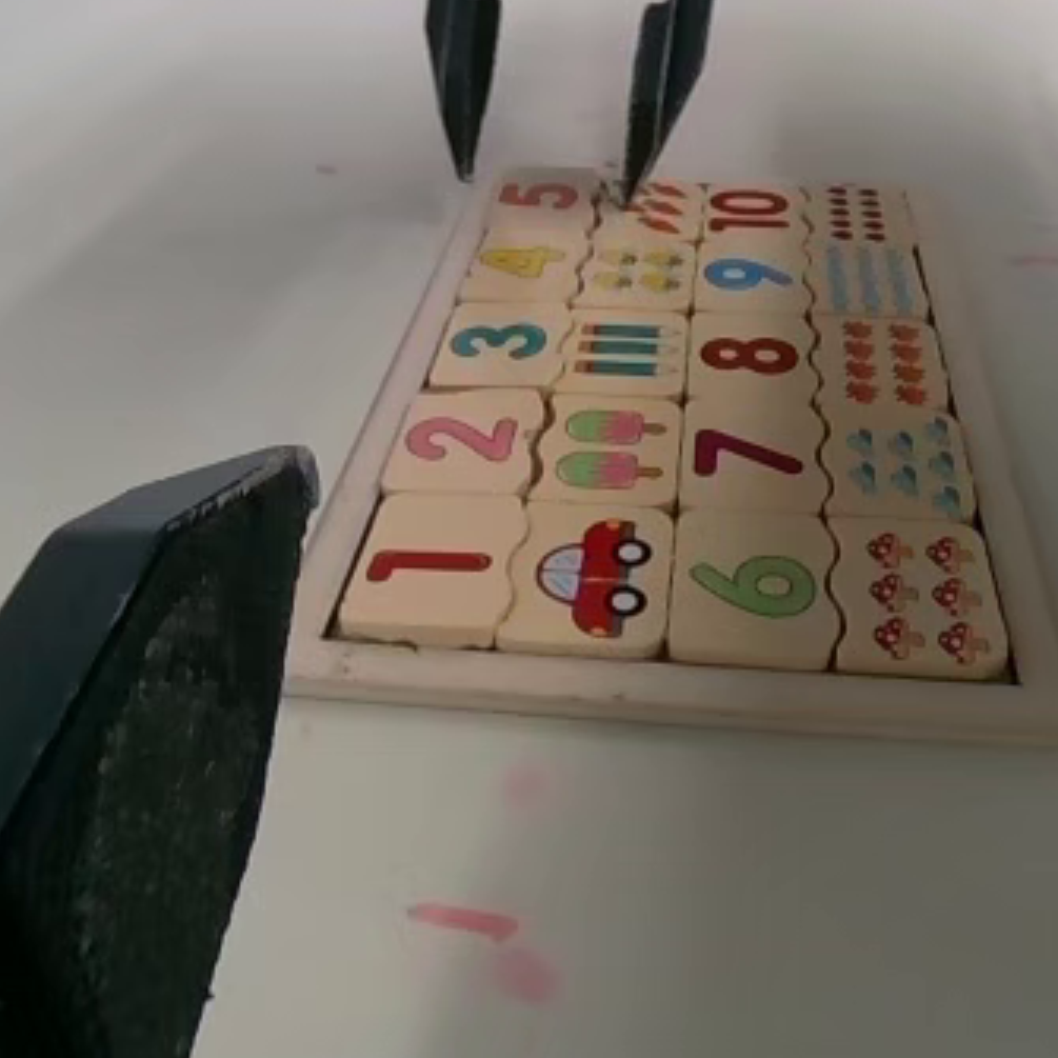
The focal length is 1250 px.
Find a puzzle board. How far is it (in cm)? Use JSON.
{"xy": [677, 472], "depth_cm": 24.4}
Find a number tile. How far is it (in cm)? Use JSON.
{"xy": [595, 566], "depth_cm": 21.9}
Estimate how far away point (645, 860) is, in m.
0.174
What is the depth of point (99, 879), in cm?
6.2
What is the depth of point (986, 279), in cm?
31.7
